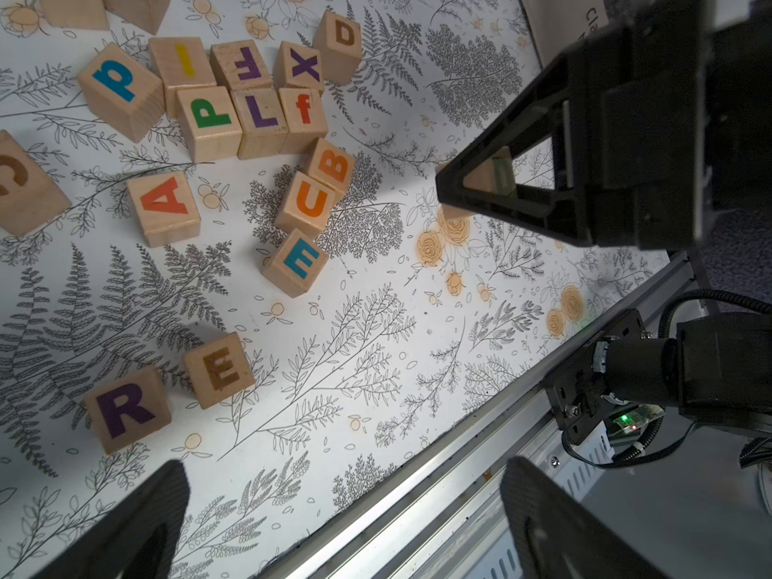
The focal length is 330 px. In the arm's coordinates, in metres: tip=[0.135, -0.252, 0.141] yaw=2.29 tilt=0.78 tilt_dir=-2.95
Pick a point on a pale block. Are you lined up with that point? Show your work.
Pale block: at (216, 363)
Where the gripper would land if lowered straight down: (252, 407)
Offset right in the image ≈ -0.026 m
Offset up in the image ≈ 0.027 m
Image right, in the arm's axes = (cos(yaw), sin(yaw)) = (cos(2.29), sin(2.29)) = (-0.659, 0.752)
Image up, in the arm's axes = (-sin(yaw), cos(yaw)) = (-0.752, -0.659)
Move = offset right × image right + offset up × image up = -0.026 × (-0.659, 0.752) + 0.027 × (-0.752, -0.659) = (-0.003, -0.037) m
New position = tip + move = (0.135, -0.252) + (-0.003, -0.037) = (0.132, -0.289) m
Distance to move = √((-0.003)² + (-0.037)²) = 0.037 m
Lined up (within 0.02 m)? 0.037 ≥ 0.02, so no
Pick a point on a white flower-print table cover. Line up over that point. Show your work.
White flower-print table cover: at (438, 306)
Where the gripper would land if lowered straight down: (252, 407)
Offset right in the image ≈ 0.157 m
Offset up in the image ≈ 0.069 m
Image right, in the arm's axes = (cos(yaw), sin(yaw)) = (cos(2.29), sin(2.29)) = (-0.659, 0.752)
Image up, in the arm's axes = (-sin(yaw), cos(yaw)) = (-0.752, -0.659)
Move = offset right × image right + offset up × image up = 0.157 × (-0.659, 0.752) + 0.069 × (-0.752, -0.659) = (-0.155, 0.073) m
New position = tip + move = (0.135, -0.252) + (-0.155, 0.073) = (-0.020, -0.179) m
Distance to move = √((-0.155)² + 0.073²) = 0.171 m
Already lined up (within 0.02 m)? 0.171 ≥ 0.02, so no
